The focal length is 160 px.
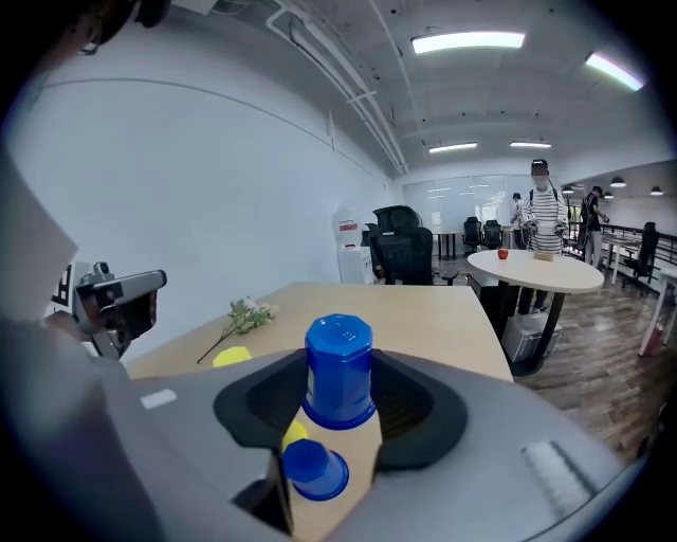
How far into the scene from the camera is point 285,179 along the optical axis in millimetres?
1145

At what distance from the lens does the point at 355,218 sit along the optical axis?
5.340 ft

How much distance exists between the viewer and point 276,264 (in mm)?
1093

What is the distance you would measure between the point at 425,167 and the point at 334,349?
18.651 feet

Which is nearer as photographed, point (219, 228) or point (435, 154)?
point (219, 228)

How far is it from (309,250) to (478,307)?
1246mm

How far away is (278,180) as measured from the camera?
1093mm

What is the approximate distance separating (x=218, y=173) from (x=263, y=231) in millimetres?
463

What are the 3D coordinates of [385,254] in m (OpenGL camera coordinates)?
(0.356, 0.129, -1.167)

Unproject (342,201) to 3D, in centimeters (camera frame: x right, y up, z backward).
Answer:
(5.0, 88.3, -191.2)

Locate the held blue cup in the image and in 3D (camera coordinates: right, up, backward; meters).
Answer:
(340, 372), at (0.001, -0.069, -0.099)

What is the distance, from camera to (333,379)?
3.95 inches

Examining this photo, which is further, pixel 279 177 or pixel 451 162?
pixel 451 162

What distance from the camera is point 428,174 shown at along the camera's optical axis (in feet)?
13.132

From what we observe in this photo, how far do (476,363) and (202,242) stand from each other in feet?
3.702

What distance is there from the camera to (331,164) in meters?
1.722

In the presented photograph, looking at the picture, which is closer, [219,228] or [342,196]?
[219,228]

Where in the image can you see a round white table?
[532, 269]

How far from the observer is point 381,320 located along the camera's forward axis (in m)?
0.476
